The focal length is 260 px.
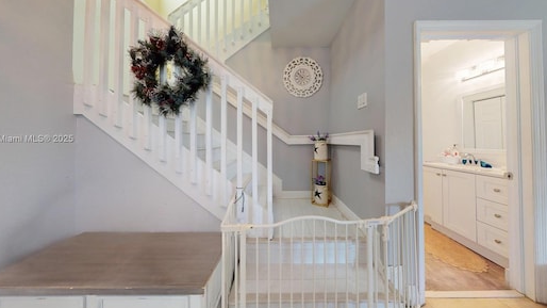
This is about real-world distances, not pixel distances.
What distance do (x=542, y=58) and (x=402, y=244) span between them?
1640mm

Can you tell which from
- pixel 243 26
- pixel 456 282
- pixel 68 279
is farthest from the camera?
pixel 243 26

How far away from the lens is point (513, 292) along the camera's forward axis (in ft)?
6.36

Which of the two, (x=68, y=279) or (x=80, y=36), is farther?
(x=80, y=36)

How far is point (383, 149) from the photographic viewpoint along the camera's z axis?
5.97 ft

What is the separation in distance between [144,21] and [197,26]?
1.33m

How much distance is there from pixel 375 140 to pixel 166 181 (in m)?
1.68

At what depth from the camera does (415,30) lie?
1744 millimetres

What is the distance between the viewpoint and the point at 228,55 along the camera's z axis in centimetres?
339

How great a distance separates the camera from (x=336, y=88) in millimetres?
3094

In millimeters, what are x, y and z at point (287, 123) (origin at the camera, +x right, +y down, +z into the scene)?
(204, -434, 3542)

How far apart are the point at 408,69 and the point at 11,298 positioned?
2.58 m

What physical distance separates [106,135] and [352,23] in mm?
2424

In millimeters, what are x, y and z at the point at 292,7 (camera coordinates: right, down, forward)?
(189, -1451, 2487)

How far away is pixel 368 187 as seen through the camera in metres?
2.13

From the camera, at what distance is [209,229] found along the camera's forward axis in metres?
2.14

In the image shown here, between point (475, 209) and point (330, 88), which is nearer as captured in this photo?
point (475, 209)

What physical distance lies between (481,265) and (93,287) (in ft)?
9.91

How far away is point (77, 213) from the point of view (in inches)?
85.0

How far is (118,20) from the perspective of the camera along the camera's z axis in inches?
82.7

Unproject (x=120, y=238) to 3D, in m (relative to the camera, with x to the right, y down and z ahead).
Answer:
(-1.14, 0.62, 2.00)

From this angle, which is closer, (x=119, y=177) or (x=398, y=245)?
(x=398, y=245)

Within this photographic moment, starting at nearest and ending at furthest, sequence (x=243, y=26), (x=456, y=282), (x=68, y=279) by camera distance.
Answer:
(x=68, y=279), (x=456, y=282), (x=243, y=26)
